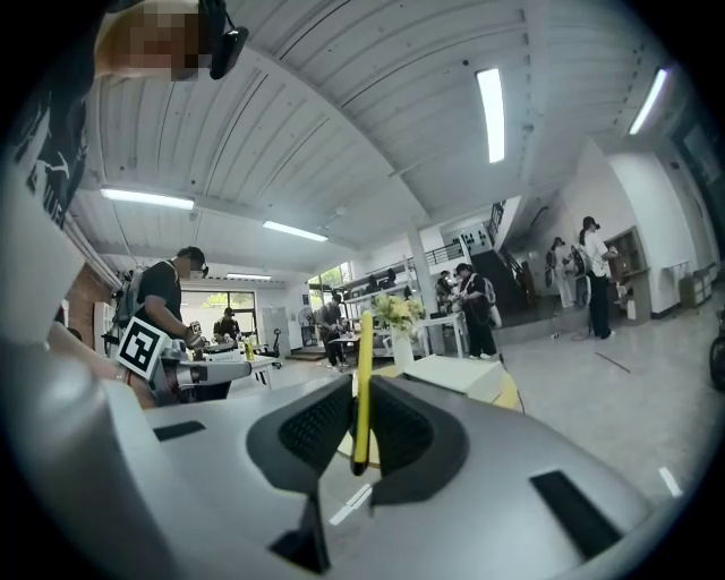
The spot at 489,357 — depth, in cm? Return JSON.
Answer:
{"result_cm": 222.7}
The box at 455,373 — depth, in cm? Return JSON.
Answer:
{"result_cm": 39.6}
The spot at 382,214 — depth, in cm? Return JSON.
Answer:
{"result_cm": 337.5}
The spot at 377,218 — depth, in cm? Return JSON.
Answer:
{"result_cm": 346.5}
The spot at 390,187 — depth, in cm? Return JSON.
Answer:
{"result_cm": 258.1}
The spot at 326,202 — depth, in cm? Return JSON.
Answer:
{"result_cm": 269.7}
